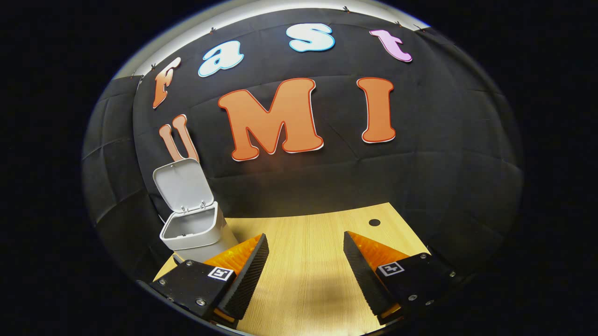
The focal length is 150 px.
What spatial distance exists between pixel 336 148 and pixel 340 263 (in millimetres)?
460

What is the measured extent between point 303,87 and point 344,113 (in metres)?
0.164

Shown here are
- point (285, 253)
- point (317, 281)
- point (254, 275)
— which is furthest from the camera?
point (285, 253)

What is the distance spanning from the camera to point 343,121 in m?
0.470

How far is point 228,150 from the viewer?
20.34 inches

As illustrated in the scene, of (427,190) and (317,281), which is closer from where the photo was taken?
(317,281)

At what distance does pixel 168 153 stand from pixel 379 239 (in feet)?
3.384

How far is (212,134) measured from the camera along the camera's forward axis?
1.580 feet

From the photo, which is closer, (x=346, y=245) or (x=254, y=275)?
(x=254, y=275)

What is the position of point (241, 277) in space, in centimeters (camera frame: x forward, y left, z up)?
(6.8, 3.6, -7.6)

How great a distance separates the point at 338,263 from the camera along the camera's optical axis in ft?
1.380

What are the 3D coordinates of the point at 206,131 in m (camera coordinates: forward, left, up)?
(0.477, 0.345, 0.171)

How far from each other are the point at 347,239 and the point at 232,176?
20.90 inches

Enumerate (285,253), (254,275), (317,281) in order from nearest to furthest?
1. (254,275)
2. (317,281)
3. (285,253)

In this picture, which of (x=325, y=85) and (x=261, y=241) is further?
(x=325, y=85)

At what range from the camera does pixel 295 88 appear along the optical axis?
42.2 centimetres

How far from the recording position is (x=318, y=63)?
0.378m

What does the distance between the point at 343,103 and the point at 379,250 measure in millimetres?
487

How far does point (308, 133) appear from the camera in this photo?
1.611ft

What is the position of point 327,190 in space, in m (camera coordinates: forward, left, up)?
(0.602, -0.116, -0.084)

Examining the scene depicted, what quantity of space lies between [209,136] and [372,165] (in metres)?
0.635

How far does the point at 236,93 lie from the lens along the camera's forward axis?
1.400 feet

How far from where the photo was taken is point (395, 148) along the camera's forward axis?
500 millimetres
